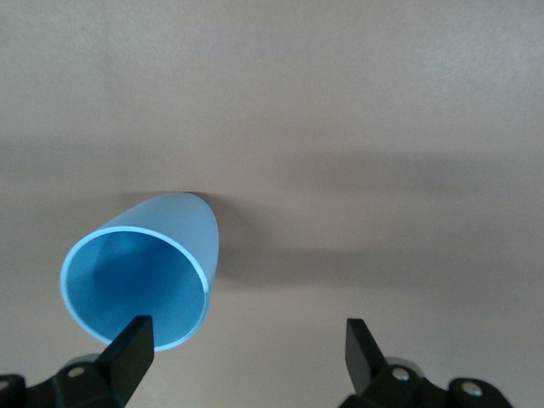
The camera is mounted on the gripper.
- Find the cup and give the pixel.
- (145, 275)
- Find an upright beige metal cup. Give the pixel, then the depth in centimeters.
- Not in view
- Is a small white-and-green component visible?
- No
